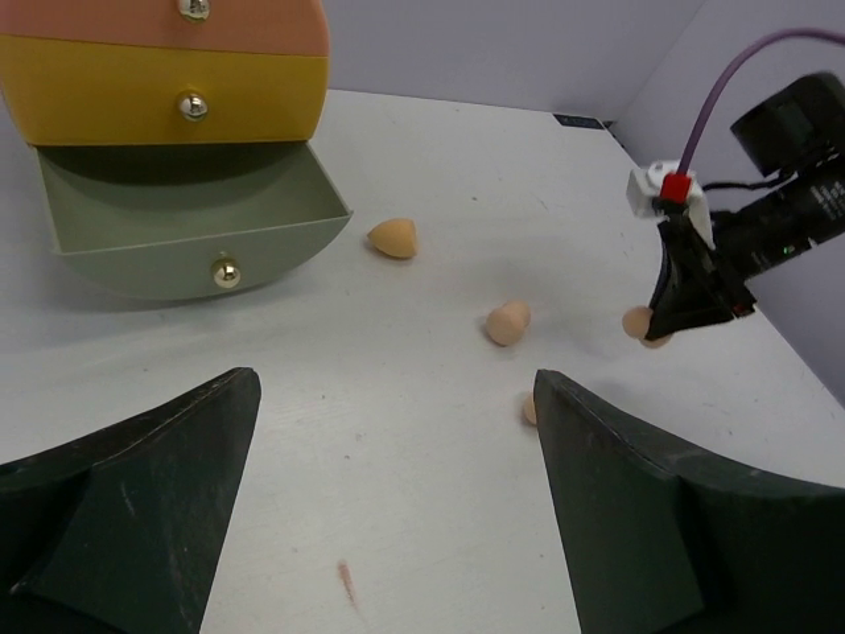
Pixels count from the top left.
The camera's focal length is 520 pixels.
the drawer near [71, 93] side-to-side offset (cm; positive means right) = -23
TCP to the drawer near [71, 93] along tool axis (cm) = 26
